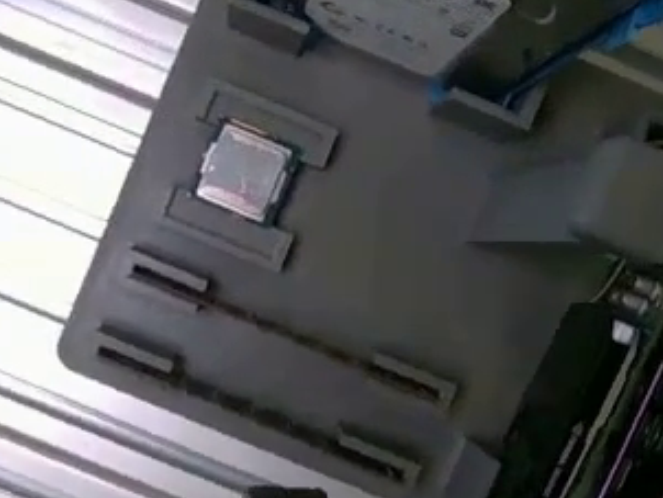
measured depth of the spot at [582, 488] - 0.398 meters
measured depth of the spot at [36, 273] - 0.361 meters
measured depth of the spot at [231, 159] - 0.352 meters
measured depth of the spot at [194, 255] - 0.360 meters
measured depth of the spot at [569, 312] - 0.351 meters
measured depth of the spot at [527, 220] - 0.303 meters
